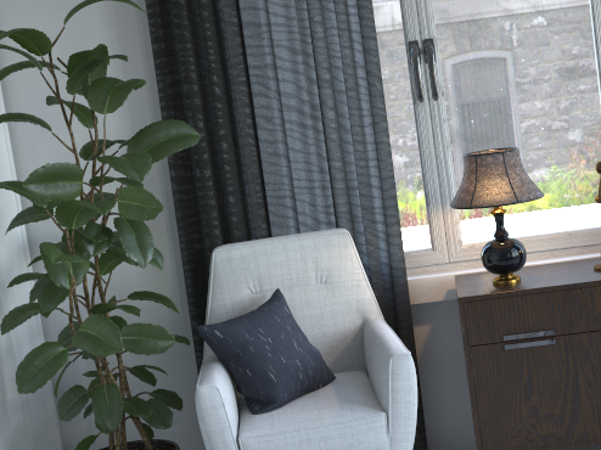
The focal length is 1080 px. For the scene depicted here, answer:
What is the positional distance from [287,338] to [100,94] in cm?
85

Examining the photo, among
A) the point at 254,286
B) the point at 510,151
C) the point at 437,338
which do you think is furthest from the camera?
the point at 437,338

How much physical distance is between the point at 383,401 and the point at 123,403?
0.76m

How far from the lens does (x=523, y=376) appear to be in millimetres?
3069

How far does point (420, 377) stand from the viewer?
3607 mm

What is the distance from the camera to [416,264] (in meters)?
3.55

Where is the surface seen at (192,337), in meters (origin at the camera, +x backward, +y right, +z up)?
(-3.58, -0.35, -0.37)

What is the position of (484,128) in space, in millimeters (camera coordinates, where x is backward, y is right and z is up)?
(-3502, 605, 318)

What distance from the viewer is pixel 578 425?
3.07 meters

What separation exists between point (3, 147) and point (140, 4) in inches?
25.5

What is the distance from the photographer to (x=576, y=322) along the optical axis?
3032mm

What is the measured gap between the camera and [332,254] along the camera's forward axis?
131 inches

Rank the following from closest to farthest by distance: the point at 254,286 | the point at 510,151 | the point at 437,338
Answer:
the point at 510,151, the point at 254,286, the point at 437,338

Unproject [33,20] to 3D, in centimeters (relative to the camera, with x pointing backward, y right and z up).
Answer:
(-361, -87, 67)

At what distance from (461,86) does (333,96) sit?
0.44 meters

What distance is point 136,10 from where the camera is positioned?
3565 millimetres

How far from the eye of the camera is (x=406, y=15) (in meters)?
3.46

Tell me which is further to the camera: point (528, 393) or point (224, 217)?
point (224, 217)

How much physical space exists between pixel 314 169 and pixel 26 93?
1.01 metres

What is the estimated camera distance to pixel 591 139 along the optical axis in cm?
347

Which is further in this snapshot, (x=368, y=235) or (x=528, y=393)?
(x=368, y=235)

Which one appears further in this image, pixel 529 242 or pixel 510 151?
pixel 529 242

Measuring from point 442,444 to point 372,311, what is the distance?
0.61 meters
